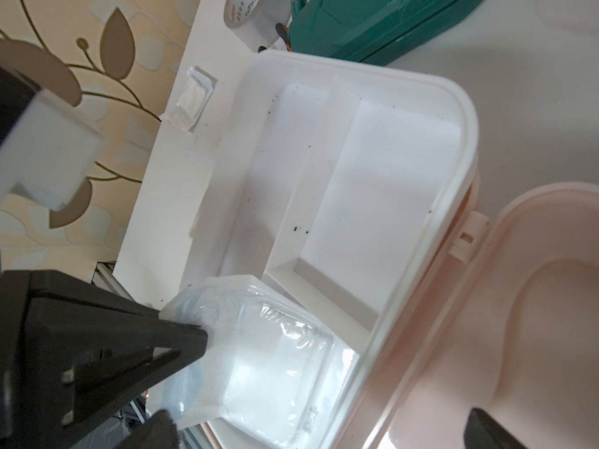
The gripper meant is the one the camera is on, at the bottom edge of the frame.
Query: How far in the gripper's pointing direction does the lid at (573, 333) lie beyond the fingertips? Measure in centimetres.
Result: 4.2 cm
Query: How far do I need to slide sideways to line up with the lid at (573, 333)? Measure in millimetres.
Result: 114 mm to the right
